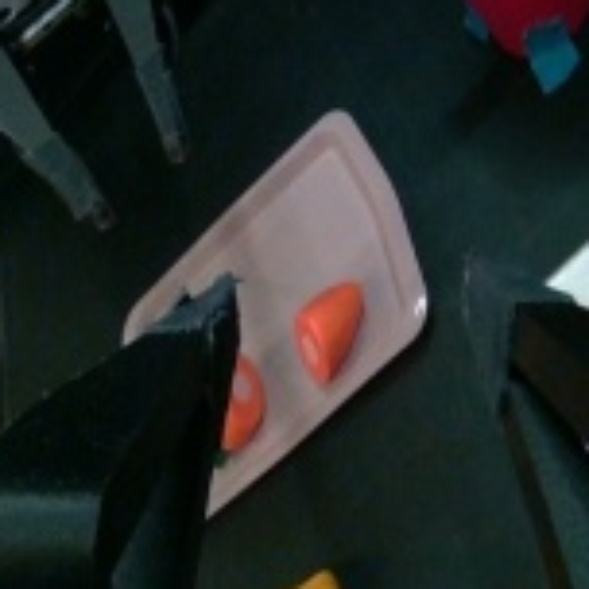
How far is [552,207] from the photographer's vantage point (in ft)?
1.042

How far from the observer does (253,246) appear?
0.436 m

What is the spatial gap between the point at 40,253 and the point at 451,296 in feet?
1.423

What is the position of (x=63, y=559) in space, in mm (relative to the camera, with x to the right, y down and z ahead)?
(-26, 23, 73)

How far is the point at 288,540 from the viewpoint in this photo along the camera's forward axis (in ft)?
1.150

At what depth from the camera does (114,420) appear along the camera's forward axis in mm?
88

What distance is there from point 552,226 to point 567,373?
24.0 centimetres

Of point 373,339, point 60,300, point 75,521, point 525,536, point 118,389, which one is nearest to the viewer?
point 75,521

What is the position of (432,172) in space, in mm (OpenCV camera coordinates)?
(85, -57, 369)

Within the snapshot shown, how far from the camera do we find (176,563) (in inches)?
4.34

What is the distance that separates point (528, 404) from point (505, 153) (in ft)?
0.816

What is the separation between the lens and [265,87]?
0.489 meters

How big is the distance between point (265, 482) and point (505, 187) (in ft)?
0.625

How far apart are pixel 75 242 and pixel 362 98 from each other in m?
0.304

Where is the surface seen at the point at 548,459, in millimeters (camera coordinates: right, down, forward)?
(48, 23, 115)

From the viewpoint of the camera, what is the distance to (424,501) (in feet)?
1.021

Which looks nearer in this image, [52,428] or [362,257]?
[52,428]

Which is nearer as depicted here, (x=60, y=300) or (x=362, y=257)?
(x=362, y=257)

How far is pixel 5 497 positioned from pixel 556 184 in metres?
0.308

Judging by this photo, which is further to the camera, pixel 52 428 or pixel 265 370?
pixel 265 370

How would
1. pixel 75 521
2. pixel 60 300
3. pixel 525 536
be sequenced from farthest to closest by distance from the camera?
pixel 60 300 → pixel 525 536 → pixel 75 521

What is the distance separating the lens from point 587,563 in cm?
10.4

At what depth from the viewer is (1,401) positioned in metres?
0.562
